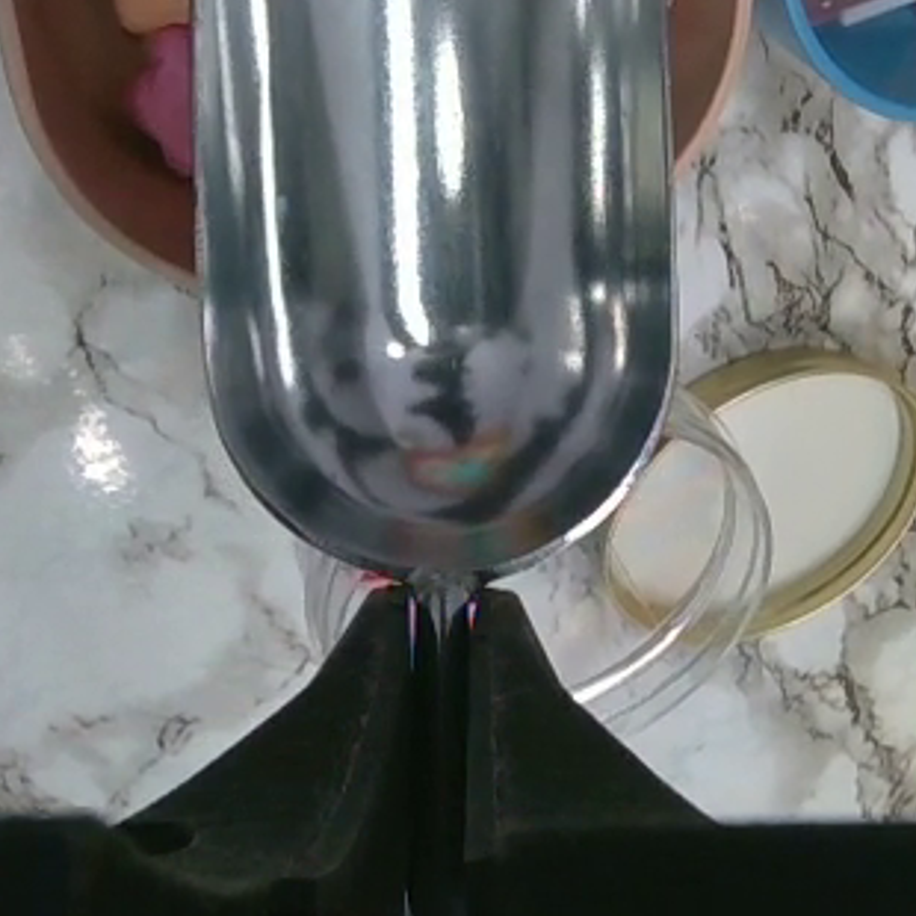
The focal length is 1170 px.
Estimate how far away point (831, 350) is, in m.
0.269
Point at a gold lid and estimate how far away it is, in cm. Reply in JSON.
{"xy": [746, 379], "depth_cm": 25.8}
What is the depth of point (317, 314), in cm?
14.3
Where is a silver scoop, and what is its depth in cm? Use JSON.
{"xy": [432, 1], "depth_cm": 13.9}
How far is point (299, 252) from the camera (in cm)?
14.2
